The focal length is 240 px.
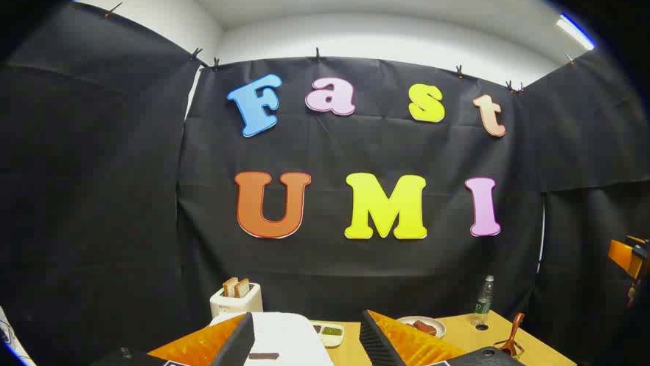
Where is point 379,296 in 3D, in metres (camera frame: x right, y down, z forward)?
(0.236, 0.527, 0.854)

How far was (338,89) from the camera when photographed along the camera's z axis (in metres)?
1.045

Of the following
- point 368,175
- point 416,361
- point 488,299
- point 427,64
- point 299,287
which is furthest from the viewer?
point 427,64

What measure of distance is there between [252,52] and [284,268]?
1.280 meters

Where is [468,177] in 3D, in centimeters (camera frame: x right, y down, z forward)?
(66.8, -5.1, 95.5)

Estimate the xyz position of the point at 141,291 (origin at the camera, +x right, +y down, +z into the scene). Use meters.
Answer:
(-0.726, 0.455, 0.617)

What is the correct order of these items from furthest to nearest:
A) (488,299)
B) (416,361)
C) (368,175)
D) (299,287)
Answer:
(368,175) > (299,287) > (488,299) > (416,361)

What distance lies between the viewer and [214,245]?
0.878m

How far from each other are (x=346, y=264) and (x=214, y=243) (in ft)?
1.854

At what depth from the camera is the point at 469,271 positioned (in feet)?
2.788

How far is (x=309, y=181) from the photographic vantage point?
0.964 meters

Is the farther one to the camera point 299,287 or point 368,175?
point 368,175

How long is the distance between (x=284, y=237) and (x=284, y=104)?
2.209ft

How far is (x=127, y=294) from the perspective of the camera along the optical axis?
0.550 m

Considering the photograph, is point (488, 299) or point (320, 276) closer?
point (488, 299)

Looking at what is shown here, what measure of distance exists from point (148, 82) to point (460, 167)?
1.468 metres

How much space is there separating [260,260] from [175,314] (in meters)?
0.518

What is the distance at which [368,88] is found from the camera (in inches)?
41.22

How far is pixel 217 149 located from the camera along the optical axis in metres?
0.978

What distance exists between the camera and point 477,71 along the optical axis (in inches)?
43.45

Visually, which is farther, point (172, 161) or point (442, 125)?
point (442, 125)

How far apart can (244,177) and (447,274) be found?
1.007 m

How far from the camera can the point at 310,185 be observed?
960 millimetres
